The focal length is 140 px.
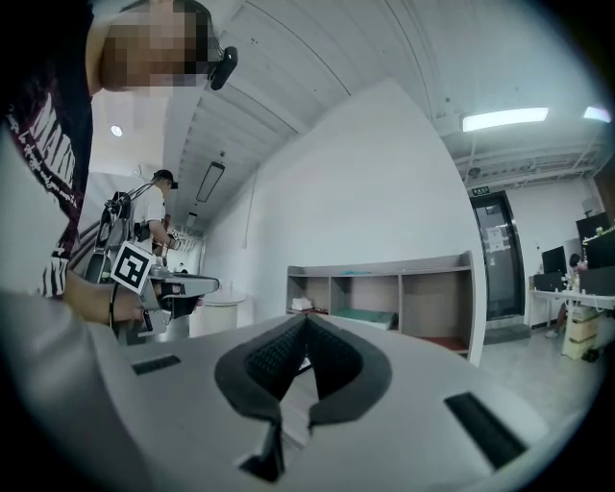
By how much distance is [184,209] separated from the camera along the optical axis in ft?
10.148

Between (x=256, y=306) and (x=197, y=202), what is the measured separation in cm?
305.5

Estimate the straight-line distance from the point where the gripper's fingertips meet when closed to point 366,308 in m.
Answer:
0.670

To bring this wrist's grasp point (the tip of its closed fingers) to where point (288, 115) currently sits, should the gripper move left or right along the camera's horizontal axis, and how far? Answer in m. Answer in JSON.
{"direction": "left", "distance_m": 0.166}

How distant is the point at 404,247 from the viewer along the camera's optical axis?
0.584 meters

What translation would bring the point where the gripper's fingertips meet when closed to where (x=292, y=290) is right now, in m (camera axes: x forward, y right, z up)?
(0.766, -0.085, -0.237)

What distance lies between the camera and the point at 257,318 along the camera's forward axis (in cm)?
125.1

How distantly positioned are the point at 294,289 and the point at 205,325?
2.601 feet

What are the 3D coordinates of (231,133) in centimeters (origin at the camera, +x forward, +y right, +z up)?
(139.7, -93.5, 136.0)

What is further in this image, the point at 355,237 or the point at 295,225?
the point at 295,225

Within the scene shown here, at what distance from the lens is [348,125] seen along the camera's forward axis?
0.933m

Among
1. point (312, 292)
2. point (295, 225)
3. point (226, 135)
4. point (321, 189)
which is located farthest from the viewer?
point (226, 135)

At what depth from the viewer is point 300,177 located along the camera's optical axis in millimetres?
1199

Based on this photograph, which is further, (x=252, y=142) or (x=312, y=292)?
(x=252, y=142)

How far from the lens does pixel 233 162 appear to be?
1890 millimetres

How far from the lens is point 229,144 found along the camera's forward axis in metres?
1.558

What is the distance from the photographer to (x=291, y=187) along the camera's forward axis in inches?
49.24

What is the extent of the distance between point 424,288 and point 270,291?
3.524 ft

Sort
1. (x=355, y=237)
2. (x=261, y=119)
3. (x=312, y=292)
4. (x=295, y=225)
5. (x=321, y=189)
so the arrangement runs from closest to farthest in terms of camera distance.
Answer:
(x=355, y=237), (x=312, y=292), (x=321, y=189), (x=295, y=225), (x=261, y=119)

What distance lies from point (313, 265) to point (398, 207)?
590 millimetres

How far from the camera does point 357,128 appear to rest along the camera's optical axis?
86.7 cm

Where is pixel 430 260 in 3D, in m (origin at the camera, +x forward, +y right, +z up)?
(0.491, 0.511, -0.070)

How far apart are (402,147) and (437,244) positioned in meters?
0.566

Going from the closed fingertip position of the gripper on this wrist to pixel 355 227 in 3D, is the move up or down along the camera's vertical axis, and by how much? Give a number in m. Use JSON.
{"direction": "up", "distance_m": 0.145}

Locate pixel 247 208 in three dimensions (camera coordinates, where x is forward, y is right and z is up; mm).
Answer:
(1880, -826, 495)

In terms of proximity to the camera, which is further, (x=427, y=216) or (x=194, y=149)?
(x=194, y=149)

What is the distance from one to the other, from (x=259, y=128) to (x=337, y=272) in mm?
1788
